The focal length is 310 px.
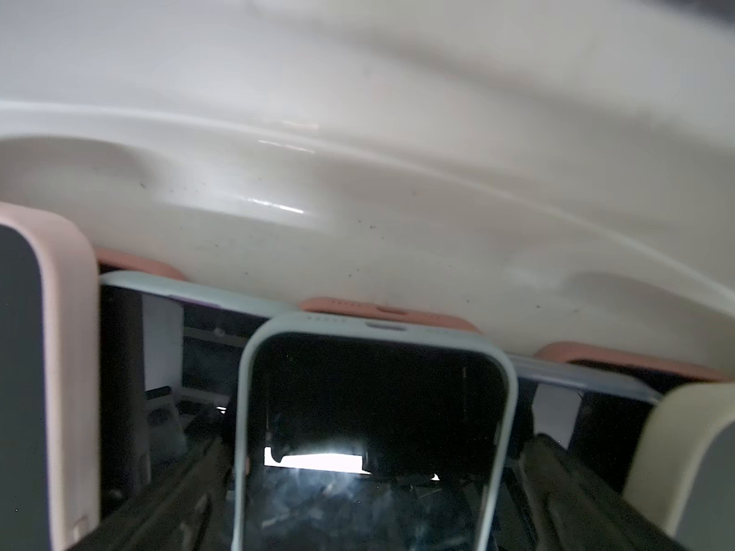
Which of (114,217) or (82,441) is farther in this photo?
(114,217)

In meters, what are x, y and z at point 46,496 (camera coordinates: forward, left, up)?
(0.090, 0.090, -0.058)

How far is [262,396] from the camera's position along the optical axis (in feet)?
0.282

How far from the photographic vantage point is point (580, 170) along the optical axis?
106 mm

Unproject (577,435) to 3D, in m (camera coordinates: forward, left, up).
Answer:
(0.096, -0.067, -0.047)

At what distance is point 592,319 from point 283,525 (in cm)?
12.5

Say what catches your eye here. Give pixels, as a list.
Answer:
- pale-blue-cased phone (375,382)

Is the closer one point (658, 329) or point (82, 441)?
point (82, 441)

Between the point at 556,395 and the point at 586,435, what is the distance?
0.017 m

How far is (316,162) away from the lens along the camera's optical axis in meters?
0.108

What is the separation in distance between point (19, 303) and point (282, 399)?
7.1 centimetres

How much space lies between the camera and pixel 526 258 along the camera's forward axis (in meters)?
0.112

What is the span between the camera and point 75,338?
85mm

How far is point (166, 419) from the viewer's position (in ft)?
0.322

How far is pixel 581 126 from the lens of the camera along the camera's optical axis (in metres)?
0.103

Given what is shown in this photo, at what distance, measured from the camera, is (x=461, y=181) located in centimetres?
10.7

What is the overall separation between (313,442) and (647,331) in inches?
5.07
